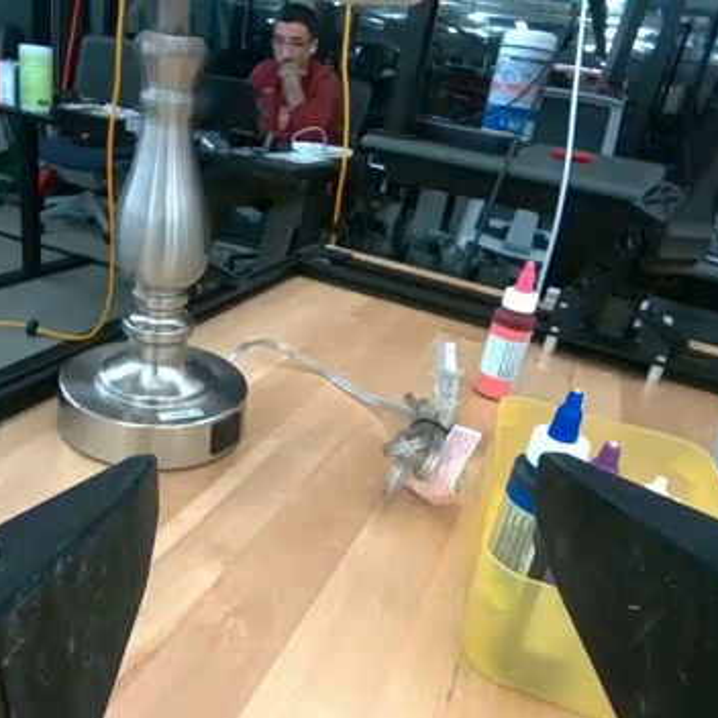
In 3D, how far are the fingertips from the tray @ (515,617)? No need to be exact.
Around 8 inches.
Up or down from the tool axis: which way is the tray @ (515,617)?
Down.
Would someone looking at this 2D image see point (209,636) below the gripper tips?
Yes.
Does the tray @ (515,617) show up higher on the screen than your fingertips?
No.
